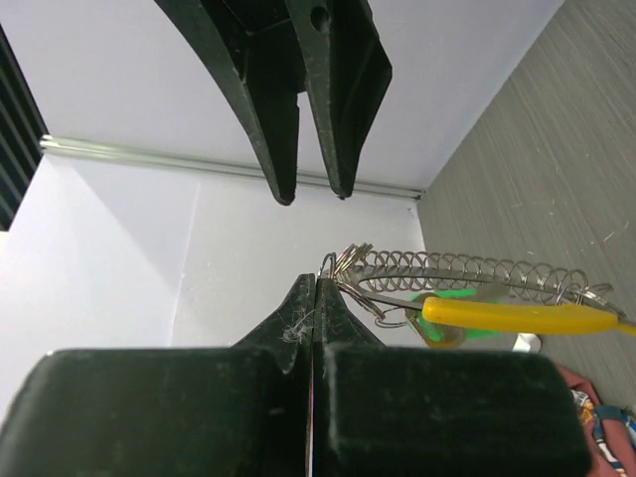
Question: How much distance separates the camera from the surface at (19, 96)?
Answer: 1.716 m.

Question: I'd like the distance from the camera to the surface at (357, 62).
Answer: 0.189 m.

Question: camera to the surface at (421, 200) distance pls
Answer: 1.027 m.

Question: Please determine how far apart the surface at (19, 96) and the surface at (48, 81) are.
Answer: 1.254 m.

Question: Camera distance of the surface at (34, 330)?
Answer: 0.715 m.

